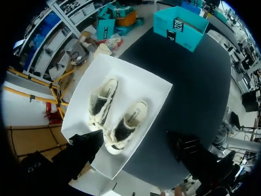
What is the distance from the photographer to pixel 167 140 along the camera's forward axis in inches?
12.90

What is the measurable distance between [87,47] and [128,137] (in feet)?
5.31

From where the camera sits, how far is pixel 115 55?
4.113ft

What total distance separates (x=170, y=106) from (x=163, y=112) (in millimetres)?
44

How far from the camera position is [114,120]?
371 mm

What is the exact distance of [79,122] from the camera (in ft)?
1.16

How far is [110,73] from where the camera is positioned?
40.1cm

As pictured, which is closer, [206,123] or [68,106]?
[68,106]

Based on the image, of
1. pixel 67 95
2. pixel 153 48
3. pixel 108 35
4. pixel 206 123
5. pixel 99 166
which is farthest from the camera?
pixel 67 95

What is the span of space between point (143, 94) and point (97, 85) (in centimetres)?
21.6

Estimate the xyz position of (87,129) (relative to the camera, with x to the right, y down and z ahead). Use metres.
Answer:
(-0.248, 0.141, 0.379)

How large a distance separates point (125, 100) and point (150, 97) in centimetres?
10.8

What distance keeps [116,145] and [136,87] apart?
10.03 inches

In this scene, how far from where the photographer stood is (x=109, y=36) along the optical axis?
3.749 feet

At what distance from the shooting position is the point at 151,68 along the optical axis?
38.5 cm

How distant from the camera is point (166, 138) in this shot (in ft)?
1.08

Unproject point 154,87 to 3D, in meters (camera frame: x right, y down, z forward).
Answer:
(0.079, -0.056, 0.340)

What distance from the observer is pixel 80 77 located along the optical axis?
133.4 cm

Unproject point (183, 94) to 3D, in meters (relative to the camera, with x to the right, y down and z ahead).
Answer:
(0.219, -0.033, 0.345)

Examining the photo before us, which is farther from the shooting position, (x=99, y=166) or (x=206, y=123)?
(x=206, y=123)

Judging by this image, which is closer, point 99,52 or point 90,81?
point 90,81

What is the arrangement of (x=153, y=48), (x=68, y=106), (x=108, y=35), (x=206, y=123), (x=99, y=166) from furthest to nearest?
(x=108, y=35) → (x=153, y=48) → (x=206, y=123) → (x=68, y=106) → (x=99, y=166)

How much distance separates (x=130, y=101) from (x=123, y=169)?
13.36 inches
